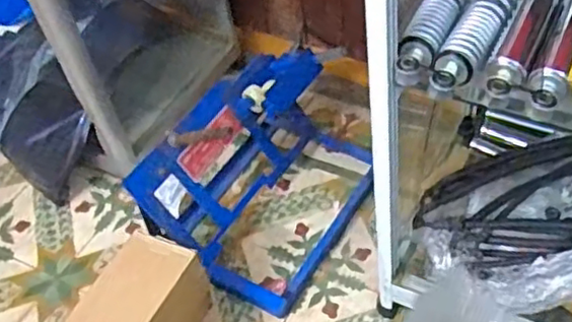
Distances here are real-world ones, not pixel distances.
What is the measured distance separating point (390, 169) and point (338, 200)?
43.3 cm

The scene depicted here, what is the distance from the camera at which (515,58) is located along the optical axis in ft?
2.164

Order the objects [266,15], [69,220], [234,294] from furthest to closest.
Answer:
[266,15]
[69,220]
[234,294]

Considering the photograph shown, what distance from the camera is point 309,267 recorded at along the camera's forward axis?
1113mm

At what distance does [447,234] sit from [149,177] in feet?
1.534

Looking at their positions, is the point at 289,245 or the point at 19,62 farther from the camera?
the point at 19,62

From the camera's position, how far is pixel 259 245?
1.154 metres

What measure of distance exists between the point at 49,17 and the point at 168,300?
1.442ft

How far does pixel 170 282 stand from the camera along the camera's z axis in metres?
0.955

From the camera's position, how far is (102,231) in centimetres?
122.6

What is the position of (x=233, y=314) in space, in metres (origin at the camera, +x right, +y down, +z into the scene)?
(-0.082, 0.244, 1.082)

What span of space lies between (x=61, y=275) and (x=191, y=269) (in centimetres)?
30.2

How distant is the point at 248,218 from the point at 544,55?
0.655 meters

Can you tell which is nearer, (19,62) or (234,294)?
(234,294)

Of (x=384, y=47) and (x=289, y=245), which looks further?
(x=289, y=245)

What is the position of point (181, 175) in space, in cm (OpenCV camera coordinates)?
(-16.8, 2.3, 111.4)

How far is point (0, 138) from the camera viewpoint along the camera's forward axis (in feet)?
4.233

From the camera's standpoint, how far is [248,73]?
1.148 m

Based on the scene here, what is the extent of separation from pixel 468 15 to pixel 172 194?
69.6cm

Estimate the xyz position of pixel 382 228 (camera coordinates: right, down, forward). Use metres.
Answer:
(0.126, 0.087, 0.862)

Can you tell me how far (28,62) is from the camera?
1342 millimetres

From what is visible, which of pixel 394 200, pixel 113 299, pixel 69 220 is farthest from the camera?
pixel 69 220

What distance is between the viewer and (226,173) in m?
1.265
